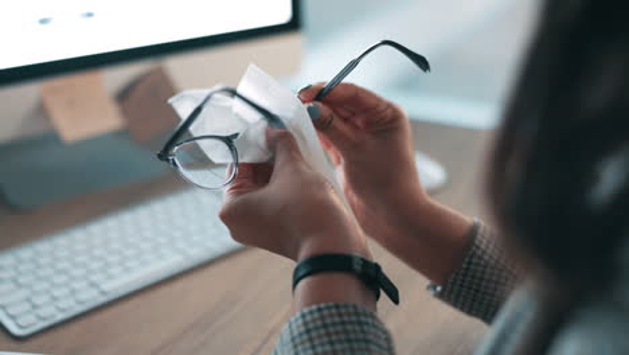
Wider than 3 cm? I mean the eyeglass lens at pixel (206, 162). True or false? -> true
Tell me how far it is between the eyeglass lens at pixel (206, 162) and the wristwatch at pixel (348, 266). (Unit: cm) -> approximately 15.0 cm
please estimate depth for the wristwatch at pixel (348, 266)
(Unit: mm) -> approximately 582 mm
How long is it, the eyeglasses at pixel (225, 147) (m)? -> approximately 0.194 m
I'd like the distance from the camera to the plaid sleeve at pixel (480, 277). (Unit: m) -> approximately 0.661 m
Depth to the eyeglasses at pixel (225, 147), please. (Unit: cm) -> approximately 64.9 cm
